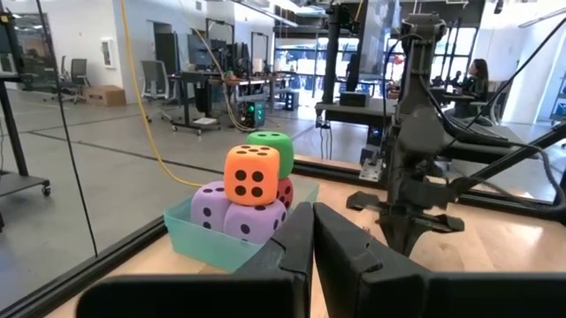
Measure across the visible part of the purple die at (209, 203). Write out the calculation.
Physical size ≈ 5.9 cm
Endpoints: (193, 198), (227, 209)
Size in the image = sqrt((227 - 193)^2 + (209 - 198)^2) = 36 px
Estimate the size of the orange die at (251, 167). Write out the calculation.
Physical size ≈ 9.5 cm
Endpoints: (251, 145), (251, 205)
Size in the image = 205 - 145 = 60 px
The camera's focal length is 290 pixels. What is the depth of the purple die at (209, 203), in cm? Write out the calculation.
Depth = focal length * physical size / size in the image = 290 * 5.9 / 36 = 47.5 cm
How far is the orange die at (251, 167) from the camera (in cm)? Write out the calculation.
Depth = focal length * physical size / size in the image = 290 * 9.5 / 60 = 45.9 cm
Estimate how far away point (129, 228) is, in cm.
193.5
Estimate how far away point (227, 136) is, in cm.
432.8
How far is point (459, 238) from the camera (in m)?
0.548
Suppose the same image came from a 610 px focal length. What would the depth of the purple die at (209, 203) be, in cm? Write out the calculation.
Depth = focal length * physical size / size in the image = 610 * 5.9 / 36 = 100.0 cm
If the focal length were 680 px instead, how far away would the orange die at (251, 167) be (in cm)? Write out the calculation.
Depth = focal length * physical size / size in the image = 680 * 9.5 / 60 = 107.7 cm
